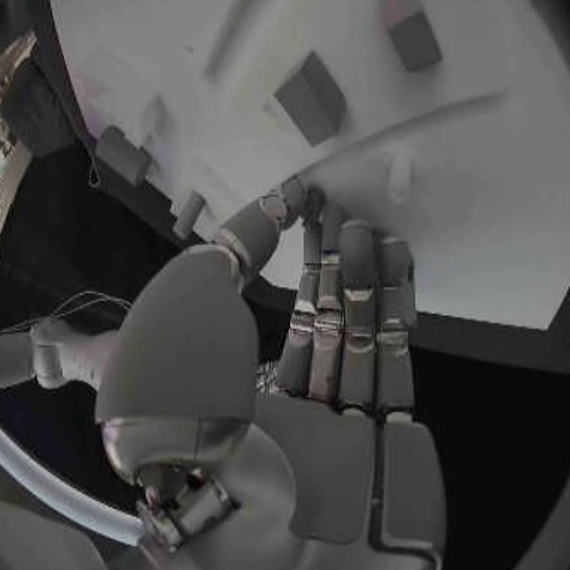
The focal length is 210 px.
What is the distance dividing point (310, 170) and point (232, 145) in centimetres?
5.3

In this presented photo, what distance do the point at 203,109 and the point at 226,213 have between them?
0.281 ft

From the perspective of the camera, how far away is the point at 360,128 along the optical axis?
0.07 m

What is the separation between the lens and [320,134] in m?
0.06

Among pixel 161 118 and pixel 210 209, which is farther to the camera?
pixel 210 209

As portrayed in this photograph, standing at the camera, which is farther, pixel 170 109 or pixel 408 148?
pixel 170 109

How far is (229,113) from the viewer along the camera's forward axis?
9.5 cm

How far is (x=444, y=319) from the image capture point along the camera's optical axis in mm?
172

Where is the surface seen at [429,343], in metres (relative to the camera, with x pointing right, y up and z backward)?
(0.198, -0.064, -0.235)

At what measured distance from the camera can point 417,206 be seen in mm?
93

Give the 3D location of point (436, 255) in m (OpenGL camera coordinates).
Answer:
(0.100, 0.015, -0.112)

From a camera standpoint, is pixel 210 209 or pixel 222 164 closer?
pixel 222 164

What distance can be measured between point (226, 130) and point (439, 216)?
130 millimetres

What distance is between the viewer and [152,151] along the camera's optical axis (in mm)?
163

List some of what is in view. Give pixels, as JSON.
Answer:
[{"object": "board", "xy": [502, 145]}]

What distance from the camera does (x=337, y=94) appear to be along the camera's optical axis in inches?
2.29

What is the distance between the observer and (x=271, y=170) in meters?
0.12

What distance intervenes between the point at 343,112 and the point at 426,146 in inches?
1.54
